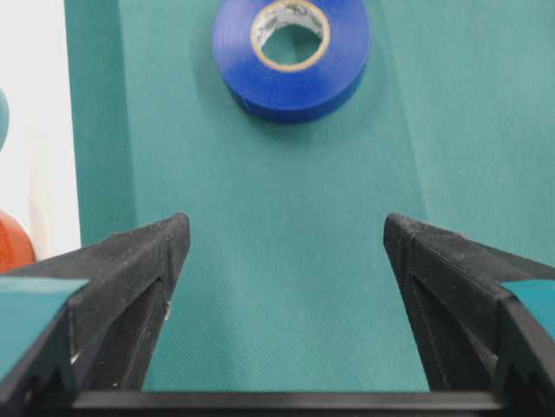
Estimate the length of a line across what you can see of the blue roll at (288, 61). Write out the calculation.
Actual size ≈ 6.8 cm
Endpoints: (216, 61), (365, 61)
Apparent size = 365 − 216 = 149 px
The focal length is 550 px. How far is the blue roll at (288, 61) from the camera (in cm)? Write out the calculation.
Depth = focal length × actual size ÷ apparent size = 550 × 6.8 ÷ 149 = 25.1 cm
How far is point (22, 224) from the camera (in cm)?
25.9
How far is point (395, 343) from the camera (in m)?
0.233
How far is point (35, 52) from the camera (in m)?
0.281
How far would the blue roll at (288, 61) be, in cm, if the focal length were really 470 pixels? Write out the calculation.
Depth = focal length × actual size ÷ apparent size = 470 × 6.8 ÷ 149 = 21.4 cm
